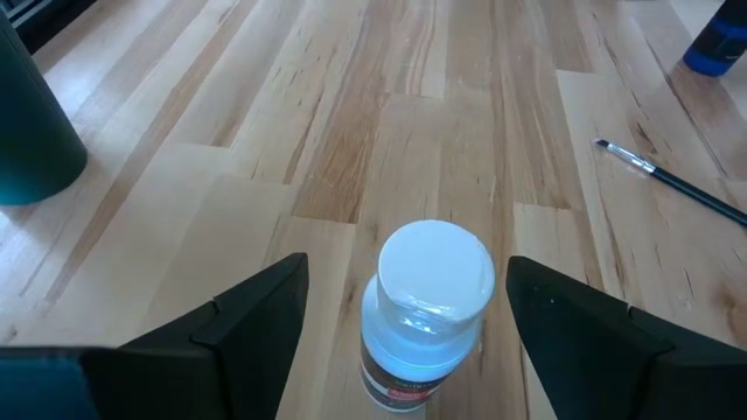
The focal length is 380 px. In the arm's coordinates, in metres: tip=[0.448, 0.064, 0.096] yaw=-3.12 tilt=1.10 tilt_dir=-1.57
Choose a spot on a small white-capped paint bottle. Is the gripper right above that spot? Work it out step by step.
Small white-capped paint bottle: pixel (428, 289)
Spot straight below the gripper: (410, 278)
Error right in the image: about 0.002 m
Error up in the image: about -0.016 m
Image right, in the arm's axes = (cos(yaw), sin(yaw)) = (cos(-3.12), sin(-3.12)) = (-1.000, -0.022)
Image up, in the arm's axes = (-sin(yaw), cos(yaw)) = (0.022, -1.000)
Move = error right * image right + error up * image up = 0.002 * (-1.000, -0.022) + (-0.016) * (0.022, -1.000) = (-0.002, 0.016) m
Target = tip + move = (0.448, 0.064) + (-0.002, 0.016) = (0.446, 0.080) m
Length of the move = sqrt((-0.002)^2 + 0.016^2) = 0.016 m
Lined up (within 0.02 m)? 0.016 < 0.02, so yes
